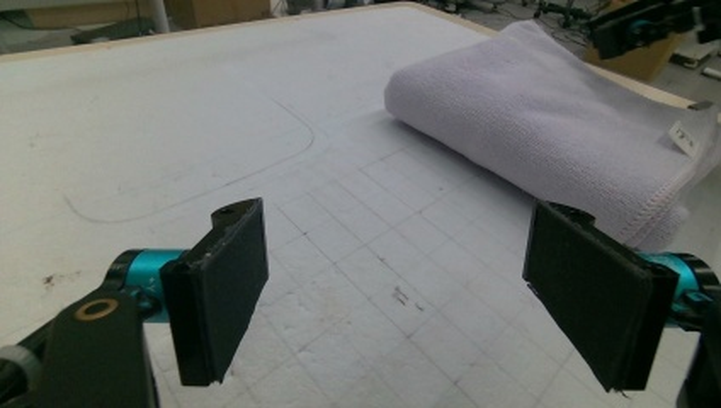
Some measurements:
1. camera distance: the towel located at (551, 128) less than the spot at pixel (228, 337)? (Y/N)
N
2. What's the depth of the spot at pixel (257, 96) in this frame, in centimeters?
~28.7 centimeters
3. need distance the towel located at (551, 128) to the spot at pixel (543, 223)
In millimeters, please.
~140 millimeters
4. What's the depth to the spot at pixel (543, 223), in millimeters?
~96 millimeters
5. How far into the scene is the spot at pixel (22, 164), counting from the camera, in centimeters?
~20.2 centimeters
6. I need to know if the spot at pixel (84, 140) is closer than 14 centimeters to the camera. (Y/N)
N
